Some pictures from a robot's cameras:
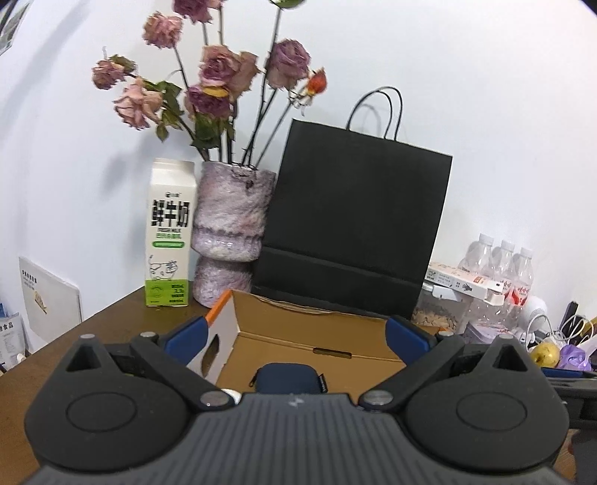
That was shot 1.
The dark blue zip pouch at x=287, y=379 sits 28.2 centimeters from the camera.
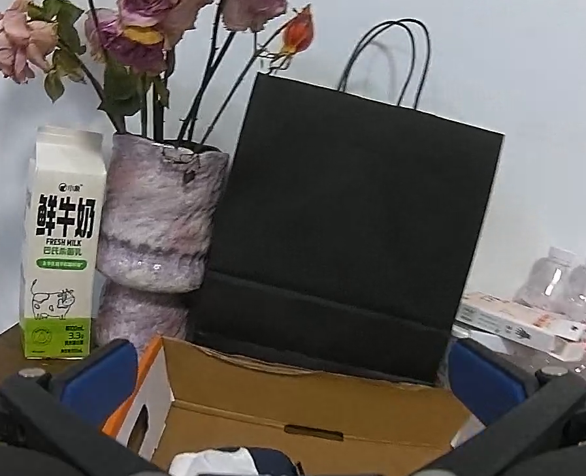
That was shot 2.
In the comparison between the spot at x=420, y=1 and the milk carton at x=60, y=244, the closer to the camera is the milk carton at x=60, y=244.
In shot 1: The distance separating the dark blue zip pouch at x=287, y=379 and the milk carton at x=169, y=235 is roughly 27.2 centimeters.
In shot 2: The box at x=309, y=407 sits 45.4 centimeters from the camera.
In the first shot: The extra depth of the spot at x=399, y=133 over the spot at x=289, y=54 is 18.1 centimeters.
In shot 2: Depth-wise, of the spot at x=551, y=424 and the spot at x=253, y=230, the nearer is the spot at x=551, y=424.
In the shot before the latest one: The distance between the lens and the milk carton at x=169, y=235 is 39.6 centimeters.
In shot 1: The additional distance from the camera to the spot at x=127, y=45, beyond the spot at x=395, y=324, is 35.9 centimeters.
